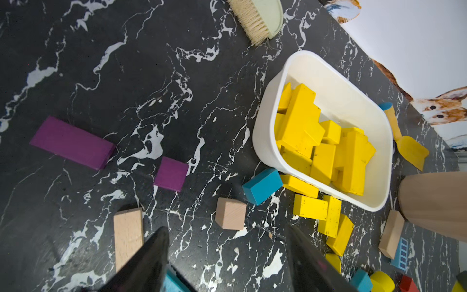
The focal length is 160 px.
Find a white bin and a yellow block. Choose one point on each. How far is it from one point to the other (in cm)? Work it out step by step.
White bin: pixel (346, 106), depth ≈ 28.8 cm
Yellow block: pixel (309, 207), depth ≈ 26.0 cm
Gap in the image plane ≈ 17.5 cm
Depth gap = 28.8 - 26.0 = 2.8 cm
Total distance = √(gap in the image plane² + depth gap²) = √(17.5² + 2.8²) = 17.7 cm
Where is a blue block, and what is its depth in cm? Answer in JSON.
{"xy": [265, 184], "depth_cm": 22.1}
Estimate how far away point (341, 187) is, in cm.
25.6
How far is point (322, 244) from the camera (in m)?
0.280
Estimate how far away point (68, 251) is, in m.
0.159
